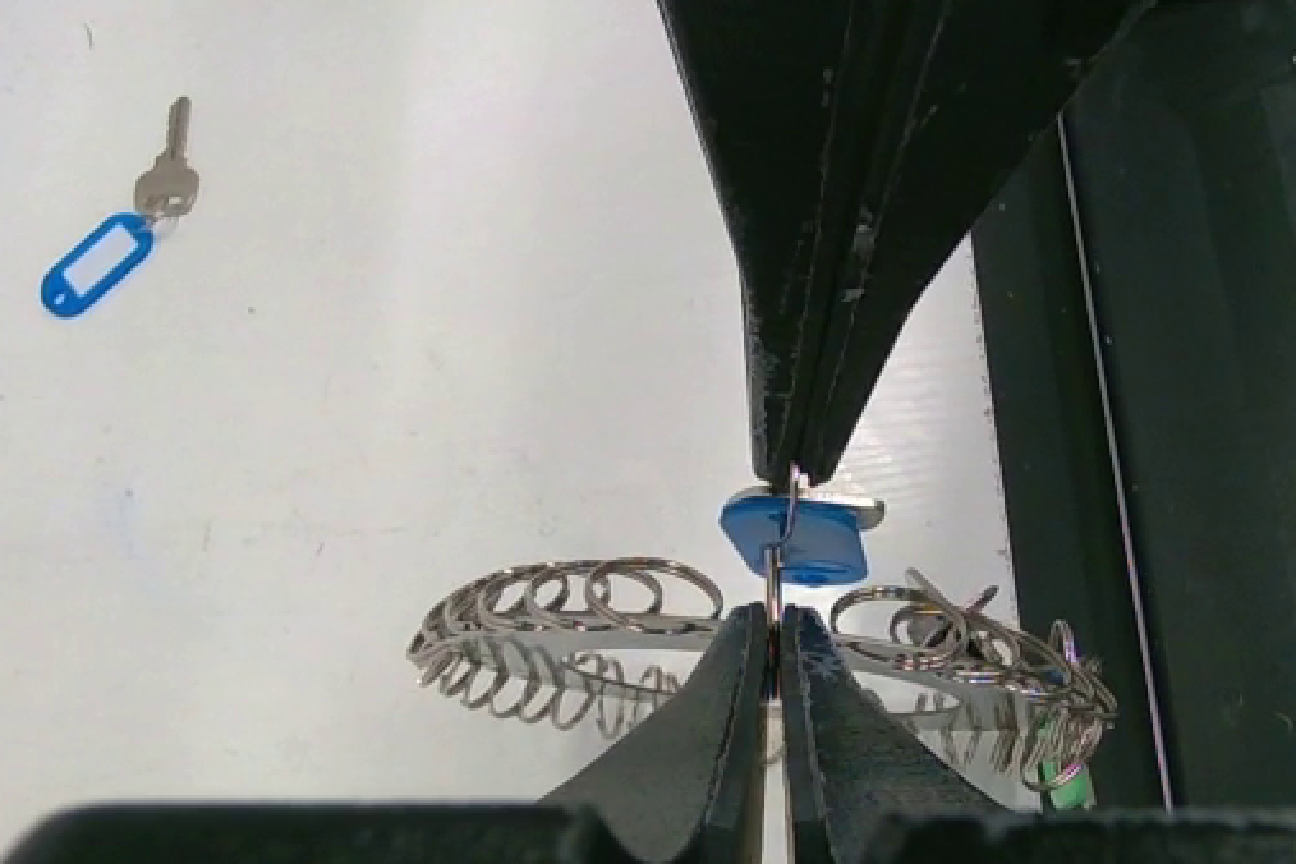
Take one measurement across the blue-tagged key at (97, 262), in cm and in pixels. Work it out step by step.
Actual size ≈ 4.9 cm
Opposite edges: (47, 308), (146, 220)
Apparent size = √((146 - 47)² + (308 - 220)²) = 132 px
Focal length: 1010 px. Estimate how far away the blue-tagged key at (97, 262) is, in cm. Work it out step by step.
Depth = focal length · actual size / apparent size = 1010 · 4.9 / 132 = 37.5 cm
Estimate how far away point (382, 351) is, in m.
0.349
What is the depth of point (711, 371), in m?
0.330
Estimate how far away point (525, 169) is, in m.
0.361
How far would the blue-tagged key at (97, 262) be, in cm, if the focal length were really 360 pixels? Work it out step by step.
Depth = focal length · actual size / apparent size = 360 · 4.9 / 132 = 13.4 cm
